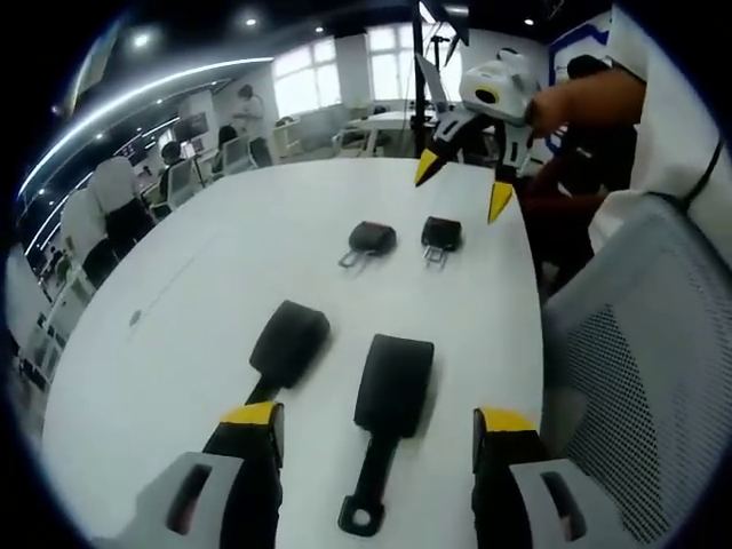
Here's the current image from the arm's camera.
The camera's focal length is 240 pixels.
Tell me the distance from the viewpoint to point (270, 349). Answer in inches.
Close to 7.4 inches.
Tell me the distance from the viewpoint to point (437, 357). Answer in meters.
Approximately 0.203 meters.
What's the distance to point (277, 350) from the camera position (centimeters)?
I'd say 18.8 centimeters.
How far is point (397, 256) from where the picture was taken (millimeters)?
Its depth is about 299 millimeters.
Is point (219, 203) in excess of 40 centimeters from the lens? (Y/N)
Y
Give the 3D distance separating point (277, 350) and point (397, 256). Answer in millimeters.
My estimate is 182 millimeters.
